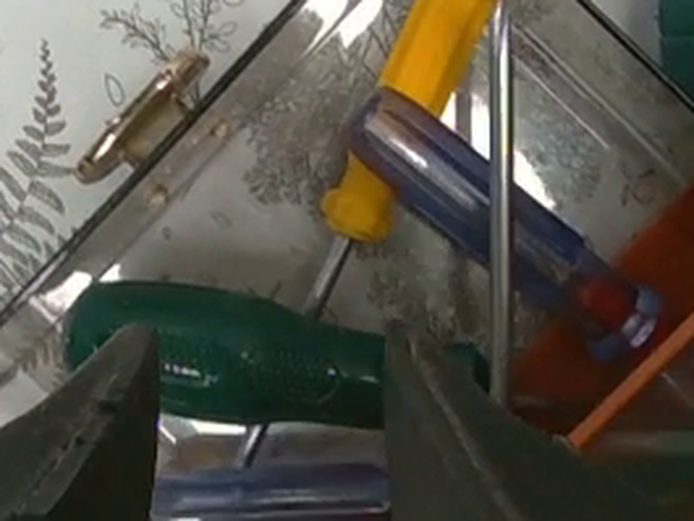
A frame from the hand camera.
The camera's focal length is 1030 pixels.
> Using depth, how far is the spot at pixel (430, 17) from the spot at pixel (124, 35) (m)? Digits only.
0.081
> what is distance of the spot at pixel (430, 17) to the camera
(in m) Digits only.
0.237
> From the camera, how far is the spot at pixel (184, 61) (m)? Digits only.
0.216
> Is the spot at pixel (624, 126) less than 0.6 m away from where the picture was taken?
Yes
